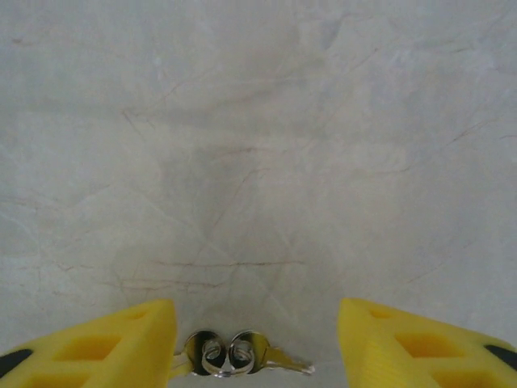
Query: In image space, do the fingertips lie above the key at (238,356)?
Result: Yes
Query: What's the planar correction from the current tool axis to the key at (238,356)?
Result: 1 cm to the left, then 2 cm down
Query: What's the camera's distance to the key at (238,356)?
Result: Approx. 10 cm
